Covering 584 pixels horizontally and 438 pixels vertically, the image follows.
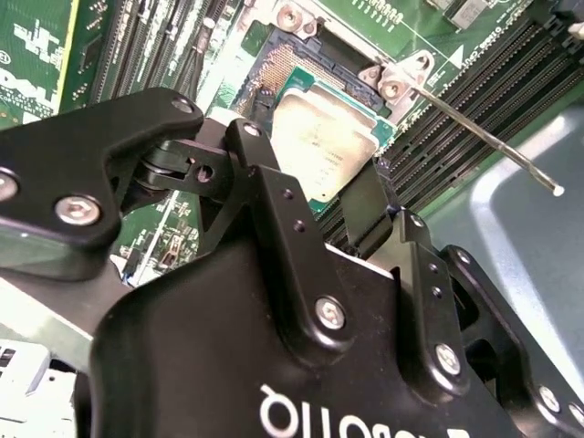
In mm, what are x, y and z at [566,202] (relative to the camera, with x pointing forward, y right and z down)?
(138, 107, -6)

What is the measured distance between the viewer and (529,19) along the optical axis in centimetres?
12.0

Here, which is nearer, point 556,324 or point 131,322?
point 131,322

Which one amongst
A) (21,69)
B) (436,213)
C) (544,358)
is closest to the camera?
(544,358)

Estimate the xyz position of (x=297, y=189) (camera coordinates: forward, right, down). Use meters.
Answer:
(0.094, 0.002, -0.007)

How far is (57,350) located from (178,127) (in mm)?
61

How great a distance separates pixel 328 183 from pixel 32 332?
0.12m

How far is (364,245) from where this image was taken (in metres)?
0.14

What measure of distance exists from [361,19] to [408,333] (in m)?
0.11

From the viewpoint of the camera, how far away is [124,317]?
56 mm

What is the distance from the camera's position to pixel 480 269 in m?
0.12

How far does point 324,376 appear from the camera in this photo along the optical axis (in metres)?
0.06

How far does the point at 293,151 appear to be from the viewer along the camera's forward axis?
0.15m

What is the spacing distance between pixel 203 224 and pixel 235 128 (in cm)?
3.2

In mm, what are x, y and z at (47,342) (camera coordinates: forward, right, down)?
(62, -42, 22)

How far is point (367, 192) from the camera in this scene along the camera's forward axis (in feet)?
0.49

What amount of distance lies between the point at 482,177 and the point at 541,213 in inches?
1.28

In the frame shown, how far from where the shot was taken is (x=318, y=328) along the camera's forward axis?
2.48 inches

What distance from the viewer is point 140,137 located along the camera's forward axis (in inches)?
3.39

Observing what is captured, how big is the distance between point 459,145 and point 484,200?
0.101 ft

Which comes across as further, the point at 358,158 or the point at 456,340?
the point at 358,158

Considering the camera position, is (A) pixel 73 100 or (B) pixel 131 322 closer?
(B) pixel 131 322

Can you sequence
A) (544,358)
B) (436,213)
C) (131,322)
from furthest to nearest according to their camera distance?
(436,213), (544,358), (131,322)
